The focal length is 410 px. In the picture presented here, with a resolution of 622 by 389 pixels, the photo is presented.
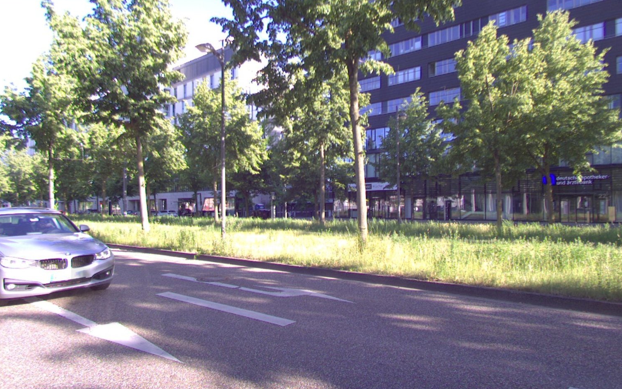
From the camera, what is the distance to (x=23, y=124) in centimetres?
2280

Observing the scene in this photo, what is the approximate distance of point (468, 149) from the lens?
65.1 feet

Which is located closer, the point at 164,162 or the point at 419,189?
the point at 164,162

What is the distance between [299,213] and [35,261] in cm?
6351

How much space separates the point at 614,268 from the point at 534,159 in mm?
23318

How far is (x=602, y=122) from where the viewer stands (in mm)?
24185

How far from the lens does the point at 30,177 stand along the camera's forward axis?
64036 millimetres

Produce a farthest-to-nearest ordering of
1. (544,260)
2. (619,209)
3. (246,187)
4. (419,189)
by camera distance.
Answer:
(419,189)
(246,187)
(619,209)
(544,260)

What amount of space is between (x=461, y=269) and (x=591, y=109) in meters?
24.6

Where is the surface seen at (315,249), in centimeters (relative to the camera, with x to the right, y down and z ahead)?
(12, 141, 1086)

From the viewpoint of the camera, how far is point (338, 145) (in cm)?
2451

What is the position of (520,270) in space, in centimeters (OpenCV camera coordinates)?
(350, 124, 699)

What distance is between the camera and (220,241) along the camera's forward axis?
12643mm

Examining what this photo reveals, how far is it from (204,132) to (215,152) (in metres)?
1.56

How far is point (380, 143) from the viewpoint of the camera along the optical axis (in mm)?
56772

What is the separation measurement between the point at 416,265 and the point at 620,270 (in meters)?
3.18

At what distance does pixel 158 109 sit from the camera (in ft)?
49.0

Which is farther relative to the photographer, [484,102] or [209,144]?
[209,144]

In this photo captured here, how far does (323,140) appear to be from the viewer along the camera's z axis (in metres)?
24.7

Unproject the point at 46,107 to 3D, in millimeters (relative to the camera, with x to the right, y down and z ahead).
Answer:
(-13218, -4250, 20343)

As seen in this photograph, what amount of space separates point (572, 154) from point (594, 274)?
21843 millimetres

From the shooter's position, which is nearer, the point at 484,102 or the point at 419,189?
the point at 484,102

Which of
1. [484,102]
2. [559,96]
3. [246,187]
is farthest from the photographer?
[246,187]
